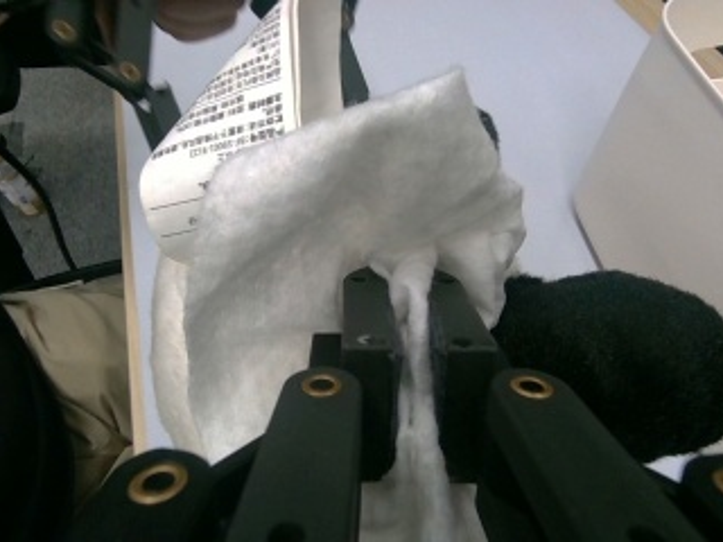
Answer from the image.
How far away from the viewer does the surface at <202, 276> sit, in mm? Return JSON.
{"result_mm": 89}

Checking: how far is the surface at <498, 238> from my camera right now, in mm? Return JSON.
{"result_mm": 113}

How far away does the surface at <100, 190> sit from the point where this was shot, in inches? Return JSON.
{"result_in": 48.7}

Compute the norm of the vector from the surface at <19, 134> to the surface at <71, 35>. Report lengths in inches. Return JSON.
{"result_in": 58.0}

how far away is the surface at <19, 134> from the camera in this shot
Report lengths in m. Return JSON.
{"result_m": 1.340}

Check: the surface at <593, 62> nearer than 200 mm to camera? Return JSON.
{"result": false}

